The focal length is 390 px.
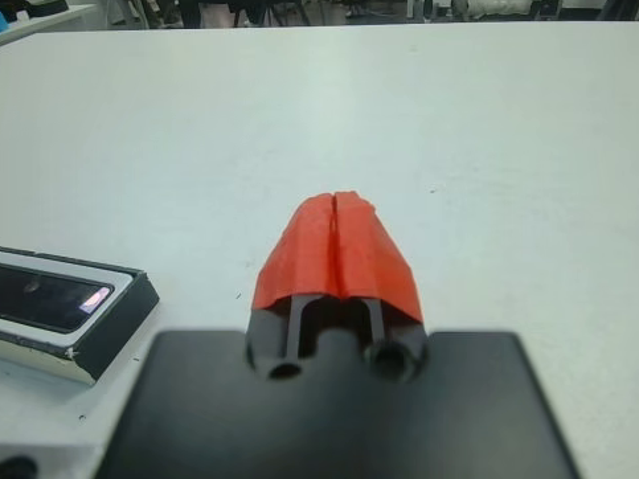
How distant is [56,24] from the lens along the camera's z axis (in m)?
1.030

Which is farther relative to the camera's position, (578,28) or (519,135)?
(578,28)

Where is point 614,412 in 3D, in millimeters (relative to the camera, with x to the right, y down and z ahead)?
(102, 60, 132)

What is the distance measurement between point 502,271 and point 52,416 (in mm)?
204

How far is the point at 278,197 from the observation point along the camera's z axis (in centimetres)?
26.2

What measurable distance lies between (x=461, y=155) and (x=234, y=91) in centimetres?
27.0

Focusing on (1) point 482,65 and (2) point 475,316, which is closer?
(2) point 475,316

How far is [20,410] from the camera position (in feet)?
0.533

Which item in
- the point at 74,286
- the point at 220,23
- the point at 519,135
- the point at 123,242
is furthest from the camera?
the point at 220,23

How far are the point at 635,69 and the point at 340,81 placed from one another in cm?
28.9

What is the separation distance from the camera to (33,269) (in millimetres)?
200

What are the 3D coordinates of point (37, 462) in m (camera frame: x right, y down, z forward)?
(-0.102, 0.081, 0.145)

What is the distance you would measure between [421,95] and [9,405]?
36.9 centimetres

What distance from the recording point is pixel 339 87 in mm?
414

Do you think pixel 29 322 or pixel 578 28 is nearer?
pixel 29 322

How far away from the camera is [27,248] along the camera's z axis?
250 mm

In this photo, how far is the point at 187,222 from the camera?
25.2 centimetres

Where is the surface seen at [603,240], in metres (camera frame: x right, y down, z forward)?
(0.145, 0.000, 0.197)

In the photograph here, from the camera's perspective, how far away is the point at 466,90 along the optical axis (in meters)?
0.371

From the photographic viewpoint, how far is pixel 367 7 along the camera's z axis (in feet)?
10.827

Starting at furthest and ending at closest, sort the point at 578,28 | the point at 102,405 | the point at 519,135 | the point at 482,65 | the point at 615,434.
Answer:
the point at 578,28
the point at 482,65
the point at 519,135
the point at 102,405
the point at 615,434

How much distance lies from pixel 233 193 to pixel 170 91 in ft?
0.845

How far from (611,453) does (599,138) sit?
0.769 feet
